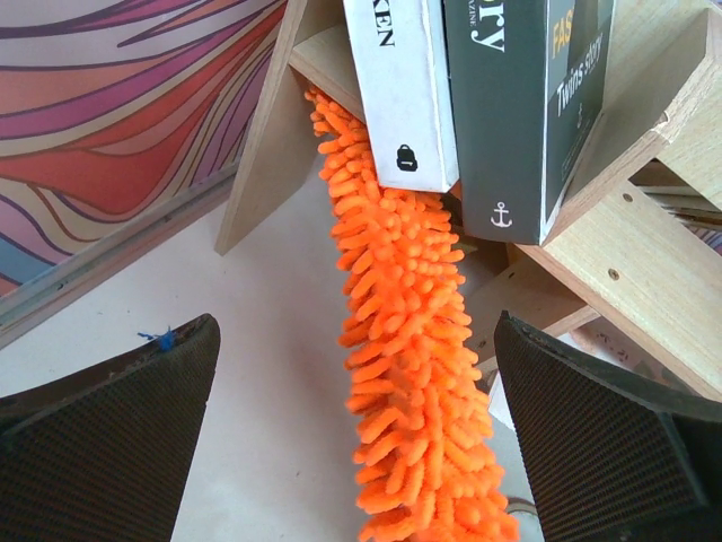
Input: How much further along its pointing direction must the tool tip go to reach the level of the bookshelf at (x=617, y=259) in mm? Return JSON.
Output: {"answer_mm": 111}
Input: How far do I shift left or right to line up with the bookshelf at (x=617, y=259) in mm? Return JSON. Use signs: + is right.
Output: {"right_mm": 173}
